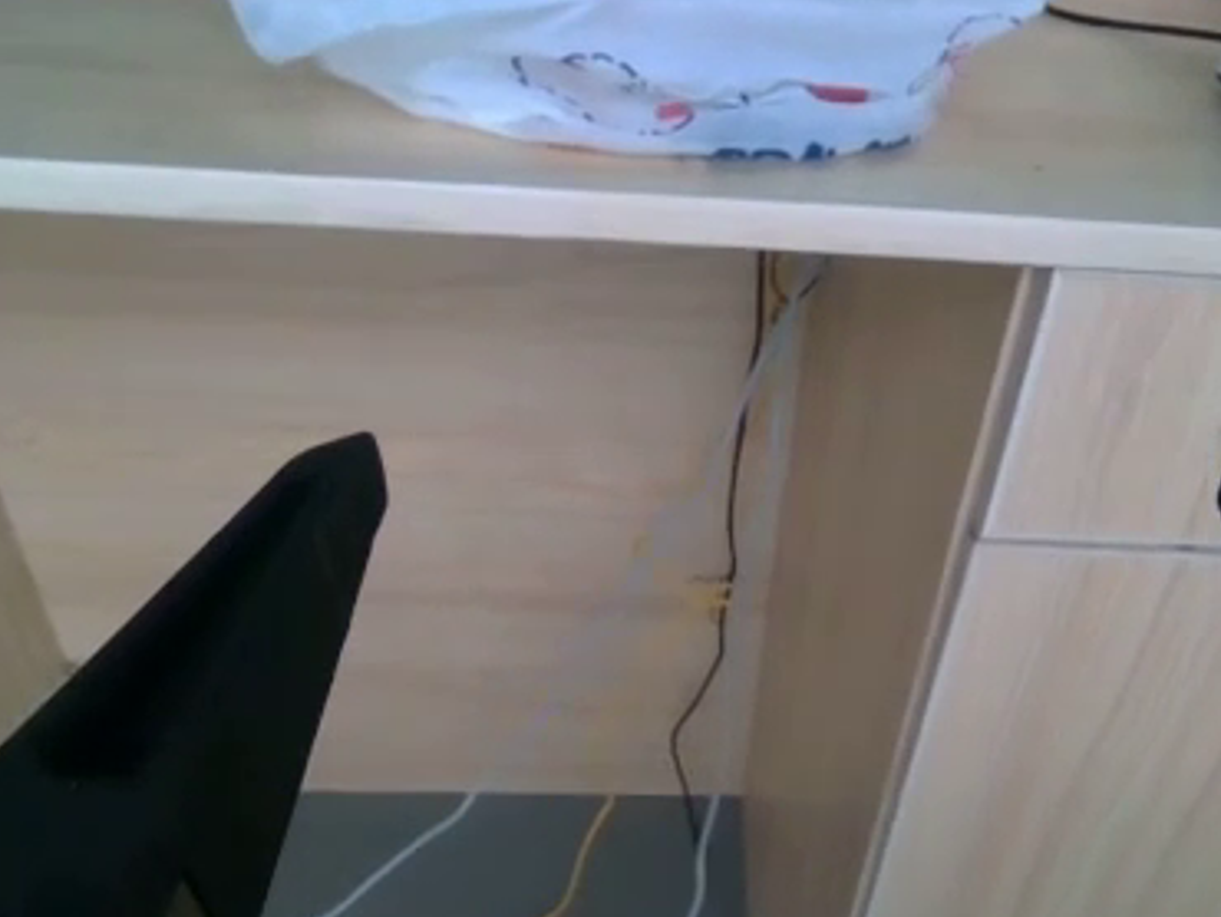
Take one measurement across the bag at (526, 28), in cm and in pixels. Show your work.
Physical span: about 29.2 cm
Edge pixels: (242, 28), (1011, 28)
Span in pixels = 1011 - 242 = 769 px
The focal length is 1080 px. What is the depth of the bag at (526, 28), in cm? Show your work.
Depth = focal length * physical span / span in pixels = 1080 * 29.2 / 769 = 41.0 cm
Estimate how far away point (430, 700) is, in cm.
120.5
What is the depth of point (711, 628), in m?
1.137
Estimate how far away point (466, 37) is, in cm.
37.4
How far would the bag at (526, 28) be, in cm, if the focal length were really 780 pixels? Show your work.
Depth = focal length * physical span / span in pixels = 780 * 29.2 / 769 = 29.6 cm
